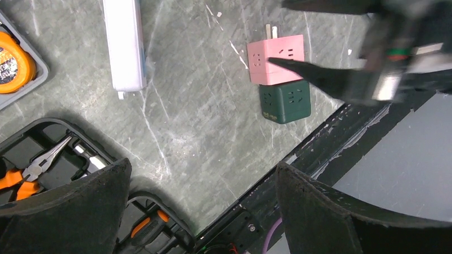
[request] Numbering them 1 and 2 from the left in this photo, which gets number 1, the orange tape measure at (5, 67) or the power strip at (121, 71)?
[A] the orange tape measure [B] the power strip
[reply] A
[request] Viewed from the camera, which direction does the power strip move if it trades places with the orange tape measure: right or left?
[A] right [B] left
[reply] B
